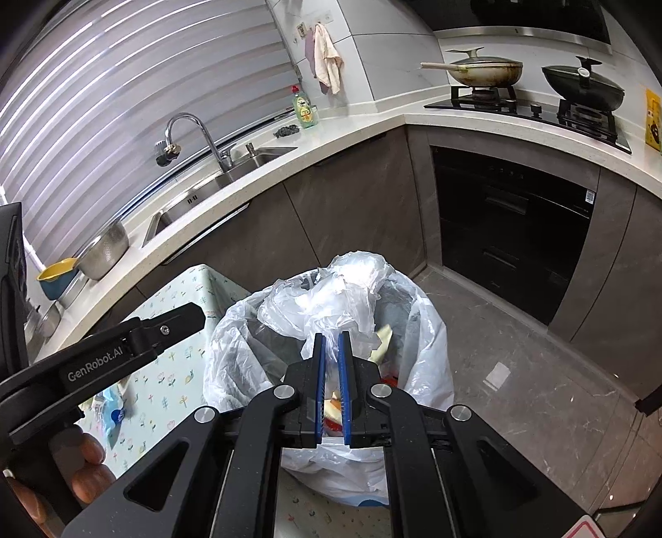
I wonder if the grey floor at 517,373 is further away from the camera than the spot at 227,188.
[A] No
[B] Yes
B
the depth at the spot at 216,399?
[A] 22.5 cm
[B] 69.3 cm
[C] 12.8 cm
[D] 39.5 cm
A
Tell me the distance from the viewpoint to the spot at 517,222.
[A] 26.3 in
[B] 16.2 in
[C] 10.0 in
A
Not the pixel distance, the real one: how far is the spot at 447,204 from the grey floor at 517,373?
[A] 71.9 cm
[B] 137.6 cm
A
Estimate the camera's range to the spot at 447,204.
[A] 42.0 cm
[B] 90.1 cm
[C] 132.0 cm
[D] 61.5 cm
B
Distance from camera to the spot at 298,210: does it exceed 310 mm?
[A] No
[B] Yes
B
